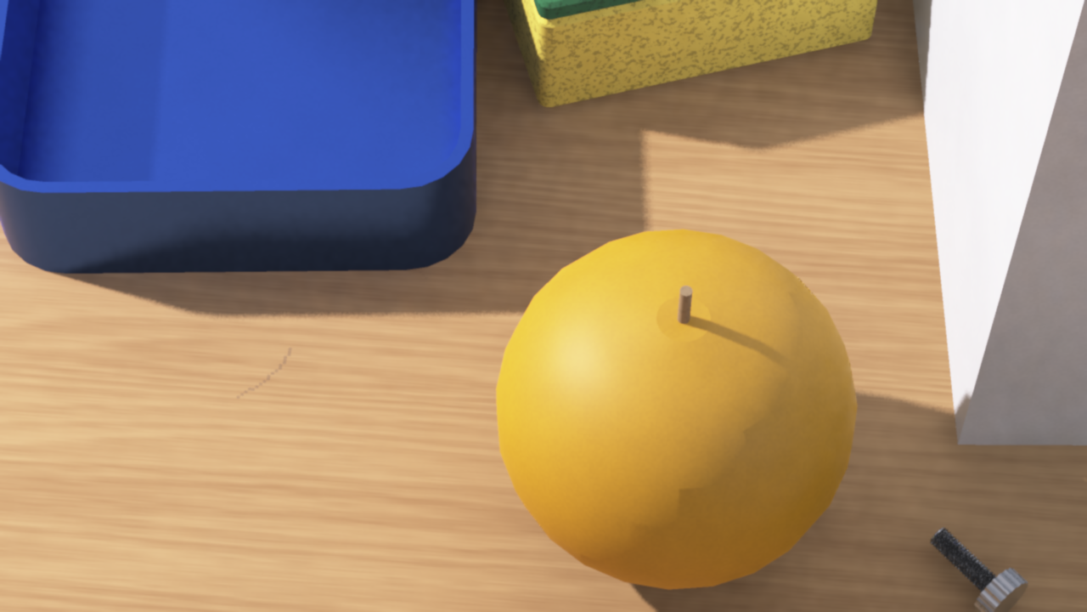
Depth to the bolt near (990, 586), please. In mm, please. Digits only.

530

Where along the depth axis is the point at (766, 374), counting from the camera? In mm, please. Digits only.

494

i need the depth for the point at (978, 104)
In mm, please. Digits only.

537

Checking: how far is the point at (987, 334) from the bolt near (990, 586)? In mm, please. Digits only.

54

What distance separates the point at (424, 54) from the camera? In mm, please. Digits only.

620

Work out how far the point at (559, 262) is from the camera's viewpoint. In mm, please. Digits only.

589

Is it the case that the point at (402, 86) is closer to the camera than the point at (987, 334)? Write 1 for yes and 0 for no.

0

